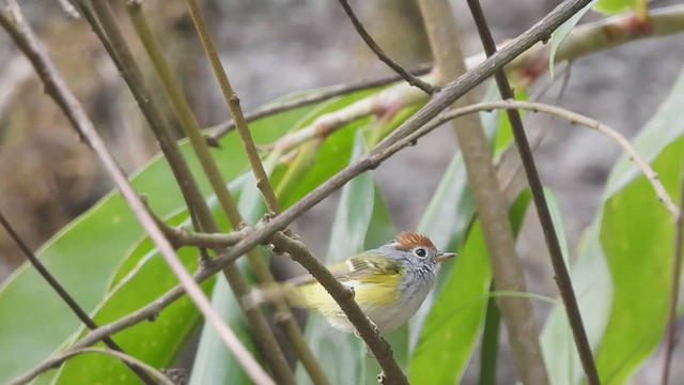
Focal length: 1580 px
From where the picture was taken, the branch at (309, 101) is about 77 cm away.
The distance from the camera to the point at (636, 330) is 74 cm.
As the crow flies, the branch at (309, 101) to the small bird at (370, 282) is 11 cm.
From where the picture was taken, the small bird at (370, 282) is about 71 cm away.
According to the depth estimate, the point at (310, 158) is 75 cm from the camera.
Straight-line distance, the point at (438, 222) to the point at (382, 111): 6 cm.
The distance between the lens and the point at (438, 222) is 76 cm.
